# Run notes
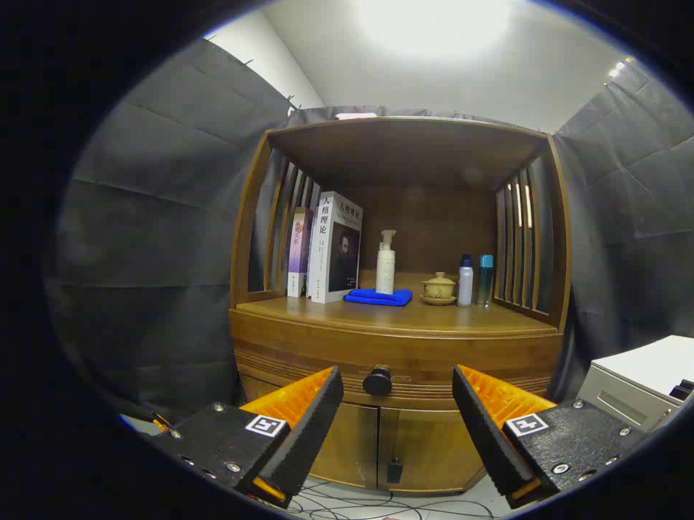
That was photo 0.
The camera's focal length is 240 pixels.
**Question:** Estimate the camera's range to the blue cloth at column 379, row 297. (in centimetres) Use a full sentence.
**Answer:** Relative to the camera, the blue cloth at column 379, row 297 sits at a depth of 51.1 cm.

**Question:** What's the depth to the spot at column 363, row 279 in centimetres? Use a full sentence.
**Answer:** Seen from the camera, the spot at column 363, row 279 lies at a depth of 68.4 cm.

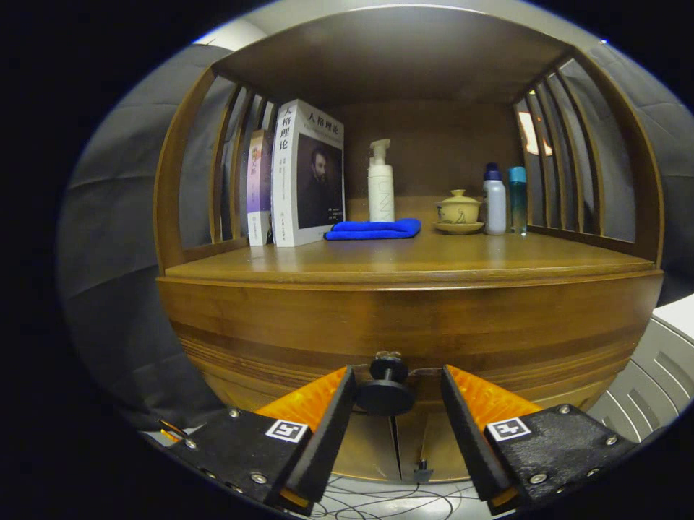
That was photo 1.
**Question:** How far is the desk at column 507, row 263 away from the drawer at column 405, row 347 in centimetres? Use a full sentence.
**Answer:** The vector from the desk at column 507, row 263 to the drawer at column 405, row 347 has a length of 10.3 cm.

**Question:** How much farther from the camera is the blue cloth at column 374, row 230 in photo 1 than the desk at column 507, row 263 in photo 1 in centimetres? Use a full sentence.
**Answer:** With the desk at column 507, row 263 in photo 1 set to zero depth, the blue cloth at column 374, row 230 in photo 1 sits at 20.7 cm.

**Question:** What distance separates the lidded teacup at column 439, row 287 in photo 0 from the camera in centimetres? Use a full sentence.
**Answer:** The z-distance from the camera to the lidded teacup at column 439, row 287 in photo 0 is 50.0 cm.

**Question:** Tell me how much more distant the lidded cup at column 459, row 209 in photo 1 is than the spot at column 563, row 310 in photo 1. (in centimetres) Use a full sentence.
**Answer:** Depth-wise, the lidded cup at column 459, row 209 in photo 1 exceeds the spot at column 563, row 310 in photo 1 by 22.0 cm.

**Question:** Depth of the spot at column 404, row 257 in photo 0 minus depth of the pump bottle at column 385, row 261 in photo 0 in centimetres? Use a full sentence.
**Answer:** Along the viewing axis, the spot at column 404, row 257 in photo 0 lies beyond the pump bottle at column 385, row 261 in photo 0 by 9.6 cm.

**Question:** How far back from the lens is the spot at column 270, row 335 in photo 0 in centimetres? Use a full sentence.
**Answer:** The z-distance from the camera to the spot at column 270, row 335 in photo 0 is 33.9 cm.

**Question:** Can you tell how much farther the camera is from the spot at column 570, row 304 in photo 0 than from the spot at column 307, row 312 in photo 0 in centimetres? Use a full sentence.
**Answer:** Behind the spot at column 307, row 312 in photo 0, at a greater camera distance, sits the spot at column 570, row 304 in photo 0, by 35.8 cm.

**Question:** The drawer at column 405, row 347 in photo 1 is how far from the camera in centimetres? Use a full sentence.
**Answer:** The picture puts the drawer at column 405, row 347 in photo 1 at a depth of 14.5 cm.

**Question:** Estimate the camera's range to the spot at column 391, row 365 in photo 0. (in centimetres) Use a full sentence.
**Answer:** Looking through the camera, the spot at column 391, row 365 in photo 0 is about 28.6 cm away.

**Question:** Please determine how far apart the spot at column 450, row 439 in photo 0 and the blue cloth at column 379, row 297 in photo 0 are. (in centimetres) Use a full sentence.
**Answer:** As the crow flies, the spot at column 450, row 439 in photo 0 to the blue cloth at column 379, row 297 in photo 0 is 36.4 cm.

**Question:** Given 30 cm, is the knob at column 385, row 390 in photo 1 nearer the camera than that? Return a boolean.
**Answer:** True

